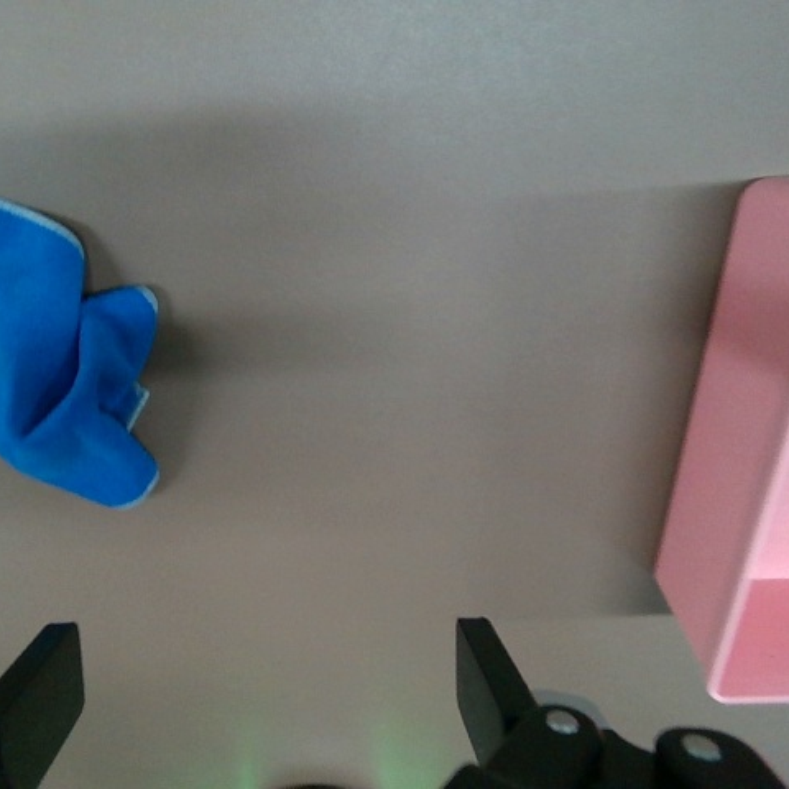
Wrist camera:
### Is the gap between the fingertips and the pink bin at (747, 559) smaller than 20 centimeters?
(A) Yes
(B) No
B

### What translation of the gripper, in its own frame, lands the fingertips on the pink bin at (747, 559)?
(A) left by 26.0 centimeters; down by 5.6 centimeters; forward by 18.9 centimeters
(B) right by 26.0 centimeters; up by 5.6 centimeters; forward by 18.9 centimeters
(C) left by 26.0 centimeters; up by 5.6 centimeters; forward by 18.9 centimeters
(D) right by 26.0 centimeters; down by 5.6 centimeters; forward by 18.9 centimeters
D

